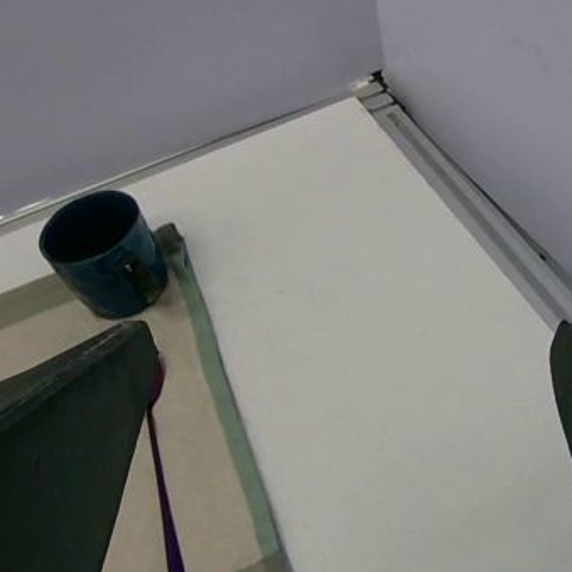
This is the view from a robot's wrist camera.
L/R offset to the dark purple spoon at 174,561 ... 0.12 metres left
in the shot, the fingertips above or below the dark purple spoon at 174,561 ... above
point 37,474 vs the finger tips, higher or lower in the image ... lower
